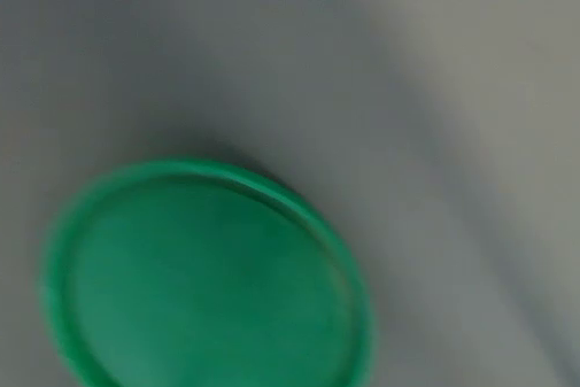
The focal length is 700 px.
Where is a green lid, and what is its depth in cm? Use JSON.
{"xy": [205, 298], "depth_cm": 19.0}
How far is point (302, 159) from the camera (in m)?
0.17
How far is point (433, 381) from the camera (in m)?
0.19
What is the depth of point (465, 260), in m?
0.17
